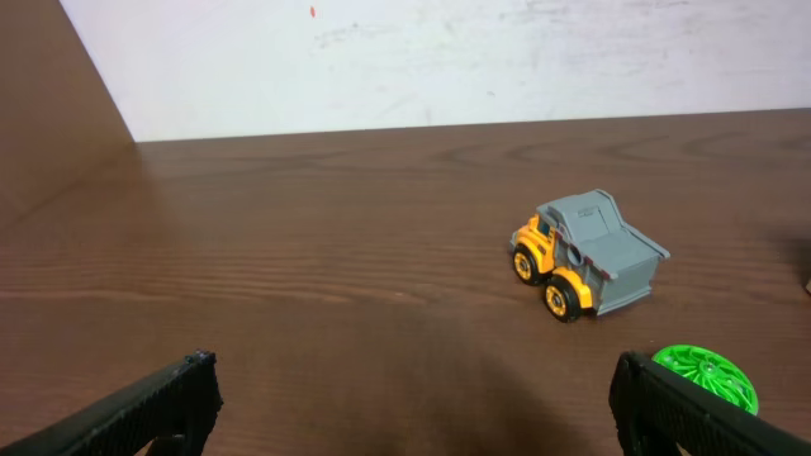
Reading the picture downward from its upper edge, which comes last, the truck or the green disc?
the green disc
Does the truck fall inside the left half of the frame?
no
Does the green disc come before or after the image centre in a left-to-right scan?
after
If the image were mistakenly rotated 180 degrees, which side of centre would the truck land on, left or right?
left
